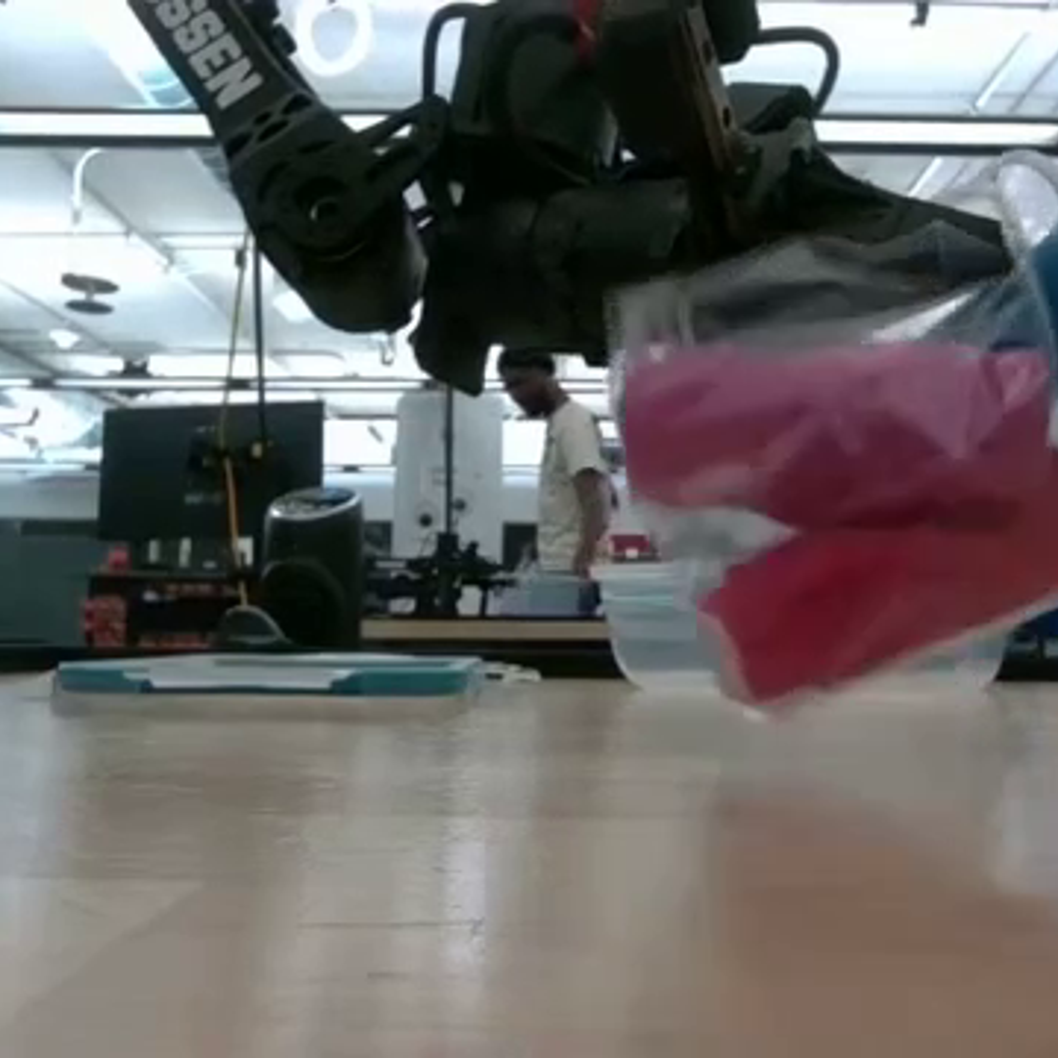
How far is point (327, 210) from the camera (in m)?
0.342
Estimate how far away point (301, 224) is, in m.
0.341
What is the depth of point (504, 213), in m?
0.350
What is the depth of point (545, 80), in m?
0.356
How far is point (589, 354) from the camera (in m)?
0.351
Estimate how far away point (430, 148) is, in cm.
34.4
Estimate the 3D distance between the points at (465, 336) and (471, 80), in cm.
10.0
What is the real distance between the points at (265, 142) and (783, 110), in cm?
18.9
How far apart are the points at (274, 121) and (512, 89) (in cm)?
9.0
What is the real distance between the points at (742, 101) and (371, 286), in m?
0.152
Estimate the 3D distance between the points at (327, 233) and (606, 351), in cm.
10.8
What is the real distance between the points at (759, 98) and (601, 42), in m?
0.112
